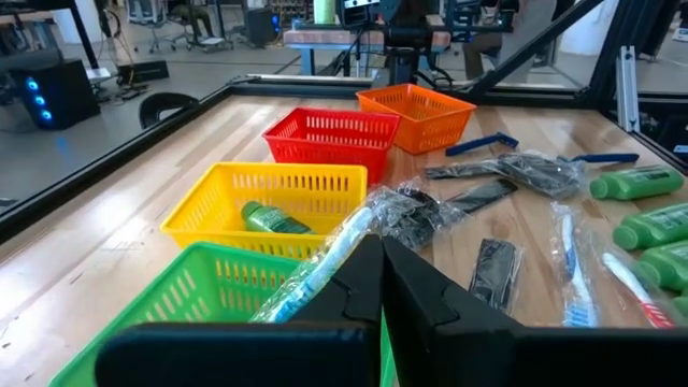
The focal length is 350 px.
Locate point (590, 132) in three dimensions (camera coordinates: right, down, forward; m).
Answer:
(0.398, -0.104, 0.560)

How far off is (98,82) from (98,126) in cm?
101.2

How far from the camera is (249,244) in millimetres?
256

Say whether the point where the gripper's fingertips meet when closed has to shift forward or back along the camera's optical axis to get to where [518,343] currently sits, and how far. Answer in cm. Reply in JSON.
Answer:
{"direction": "back", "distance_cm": 7.5}

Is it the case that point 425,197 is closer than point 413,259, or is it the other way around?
point 413,259

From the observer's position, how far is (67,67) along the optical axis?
2.926 metres

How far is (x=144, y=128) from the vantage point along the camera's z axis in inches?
23.52

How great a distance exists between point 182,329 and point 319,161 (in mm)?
377

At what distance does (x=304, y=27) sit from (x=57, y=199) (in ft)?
5.398

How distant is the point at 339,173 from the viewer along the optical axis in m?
0.340

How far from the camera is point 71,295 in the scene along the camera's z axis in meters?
0.282

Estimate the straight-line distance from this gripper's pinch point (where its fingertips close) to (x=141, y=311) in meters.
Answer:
0.171

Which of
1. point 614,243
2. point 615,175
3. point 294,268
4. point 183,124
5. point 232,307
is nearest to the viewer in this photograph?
point 294,268

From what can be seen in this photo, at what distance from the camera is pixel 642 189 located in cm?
38.0

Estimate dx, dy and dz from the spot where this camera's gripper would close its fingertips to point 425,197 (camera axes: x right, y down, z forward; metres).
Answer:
(0.076, -0.018, 0.270)

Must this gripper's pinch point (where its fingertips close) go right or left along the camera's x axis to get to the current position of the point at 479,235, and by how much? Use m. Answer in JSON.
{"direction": "right", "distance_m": 0.121}

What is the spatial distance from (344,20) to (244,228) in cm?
32.4

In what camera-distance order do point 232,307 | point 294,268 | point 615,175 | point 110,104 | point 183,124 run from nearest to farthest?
point 294,268 → point 232,307 → point 615,175 → point 183,124 → point 110,104

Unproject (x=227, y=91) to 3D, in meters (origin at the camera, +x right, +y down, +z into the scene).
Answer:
(-0.255, -0.225, 0.747)

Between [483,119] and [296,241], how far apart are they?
49.0 centimetres

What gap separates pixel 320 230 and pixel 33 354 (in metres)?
0.231

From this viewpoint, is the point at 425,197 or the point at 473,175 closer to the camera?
the point at 425,197

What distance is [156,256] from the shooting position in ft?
1.052

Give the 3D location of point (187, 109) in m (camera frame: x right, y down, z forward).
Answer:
(-0.288, -0.159, 0.629)

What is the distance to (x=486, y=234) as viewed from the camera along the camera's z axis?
13.47 inches

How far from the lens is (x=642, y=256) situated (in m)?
0.292

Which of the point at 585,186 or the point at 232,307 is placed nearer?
the point at 232,307
